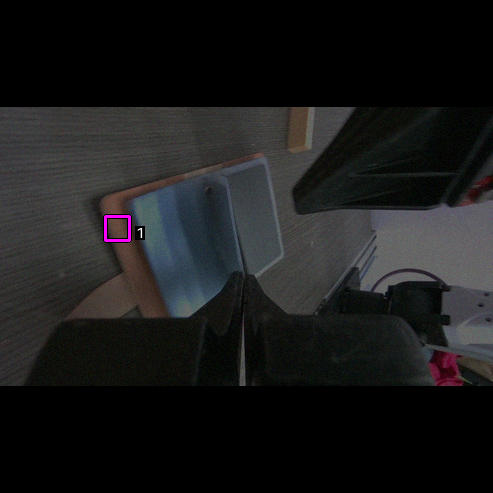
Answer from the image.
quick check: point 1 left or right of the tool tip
left

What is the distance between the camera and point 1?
13.0cm

